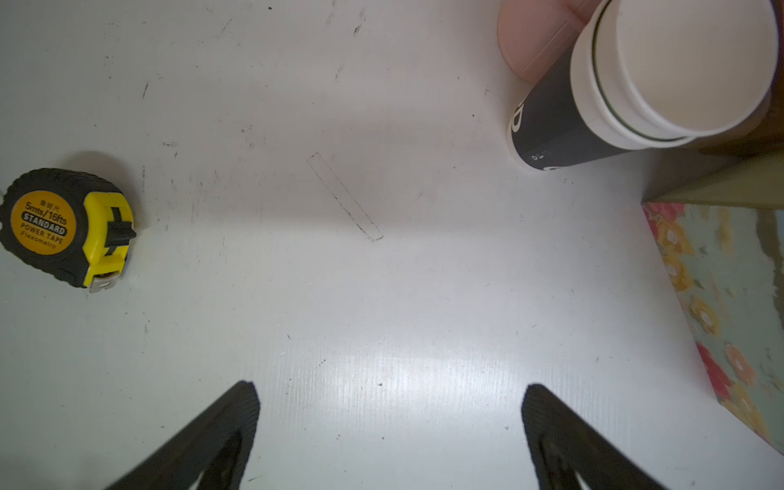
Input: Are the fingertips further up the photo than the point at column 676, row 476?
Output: yes
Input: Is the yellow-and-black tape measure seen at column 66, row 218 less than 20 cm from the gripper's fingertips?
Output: no
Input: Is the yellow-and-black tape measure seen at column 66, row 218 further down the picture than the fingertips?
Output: no
